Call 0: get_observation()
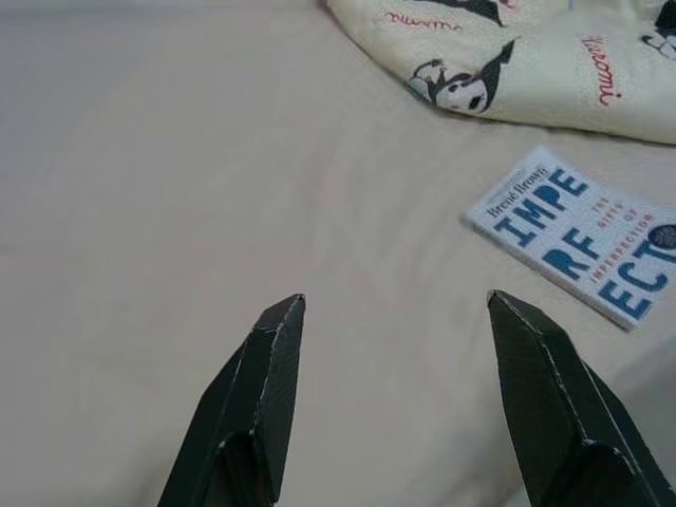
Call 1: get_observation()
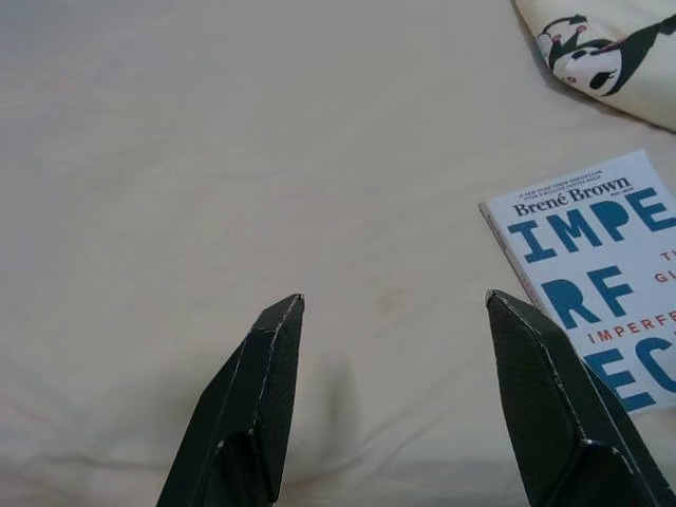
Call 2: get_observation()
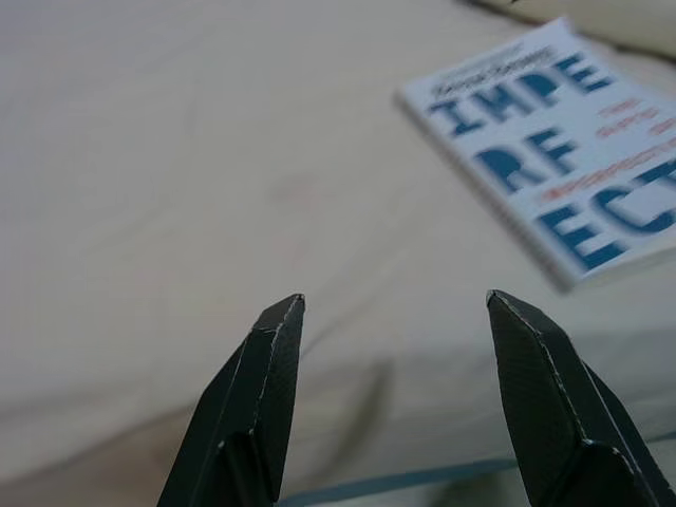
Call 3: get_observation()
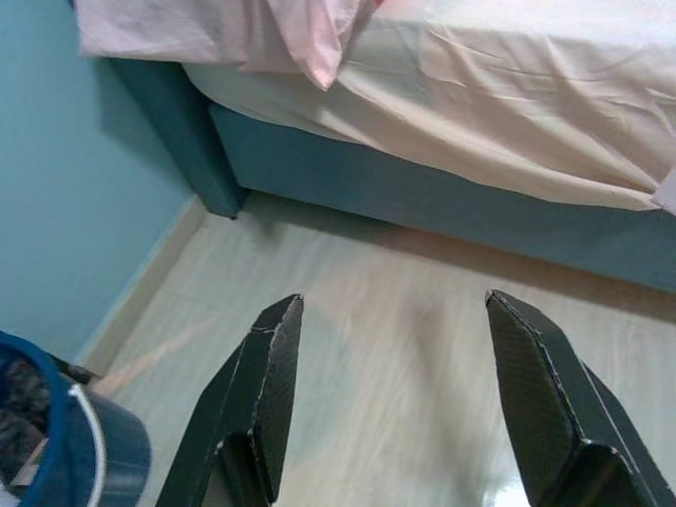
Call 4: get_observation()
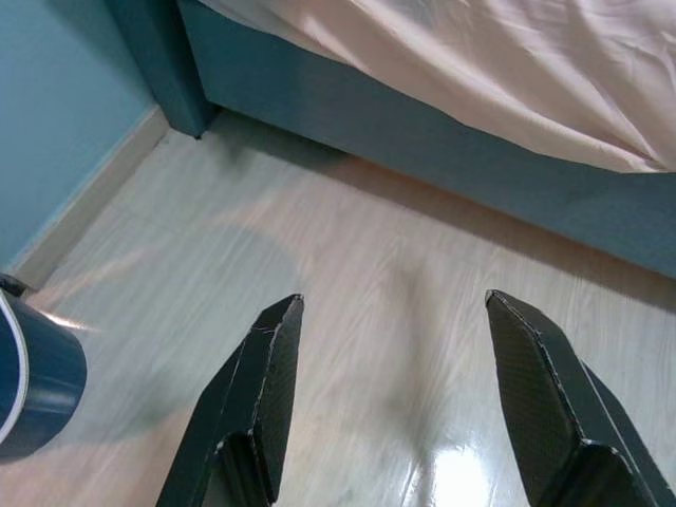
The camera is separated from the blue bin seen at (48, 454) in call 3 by 17.8 inches.
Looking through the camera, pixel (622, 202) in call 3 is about 20.4 inches away.
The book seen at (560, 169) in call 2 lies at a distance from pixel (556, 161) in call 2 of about 0.3 inches.
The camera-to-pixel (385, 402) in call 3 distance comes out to 27.9 inches.
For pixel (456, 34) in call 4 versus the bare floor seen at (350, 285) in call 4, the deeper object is the bare floor seen at (350, 285) in call 4.
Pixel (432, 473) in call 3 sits 25.2 inches from the camera.
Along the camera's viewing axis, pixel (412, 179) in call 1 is 15.1 inches out.
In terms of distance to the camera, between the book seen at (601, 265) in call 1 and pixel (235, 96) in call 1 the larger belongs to pixel (235, 96) in call 1.
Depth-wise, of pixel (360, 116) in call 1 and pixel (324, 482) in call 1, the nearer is pixel (324, 482) in call 1.
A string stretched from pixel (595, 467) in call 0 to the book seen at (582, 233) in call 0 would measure 17.4 inches.
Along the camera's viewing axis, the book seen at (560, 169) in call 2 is 10.0 inches out.
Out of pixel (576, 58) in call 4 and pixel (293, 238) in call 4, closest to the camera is pixel (576, 58) in call 4.
